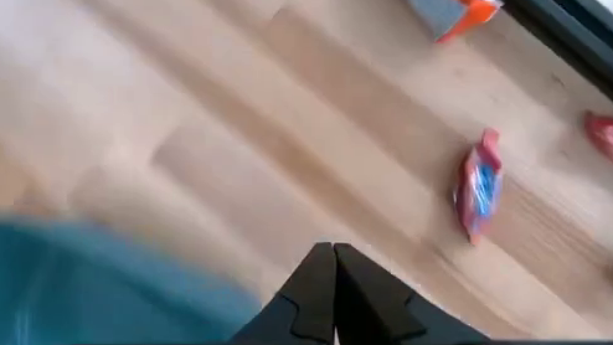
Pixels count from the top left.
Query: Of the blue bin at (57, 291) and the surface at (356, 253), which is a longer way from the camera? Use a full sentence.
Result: Of the blue bin at (57, 291) and the surface at (356, 253), the one with the larger depth is the blue bin at (57, 291).
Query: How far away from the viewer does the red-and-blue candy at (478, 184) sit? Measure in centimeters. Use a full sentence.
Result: As far as I can tell, the red-and-blue candy at (478, 184) is 21.1 cm from the camera.
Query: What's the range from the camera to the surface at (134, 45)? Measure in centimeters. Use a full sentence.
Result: In camera coordinates, the surface at (134, 45) has a depth of 22.2 cm.
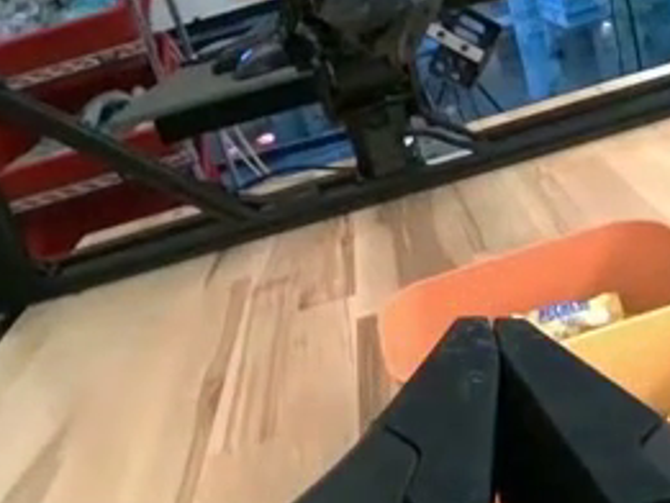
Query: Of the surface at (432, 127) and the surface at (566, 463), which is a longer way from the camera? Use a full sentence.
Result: Of the surface at (432, 127) and the surface at (566, 463), the one with the larger depth is the surface at (432, 127).
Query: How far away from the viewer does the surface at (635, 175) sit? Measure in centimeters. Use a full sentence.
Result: As far as I can tell, the surface at (635, 175) is 62.8 cm from the camera.
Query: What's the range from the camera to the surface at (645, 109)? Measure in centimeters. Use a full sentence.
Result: In camera coordinates, the surface at (645, 109) has a depth of 73.3 cm.
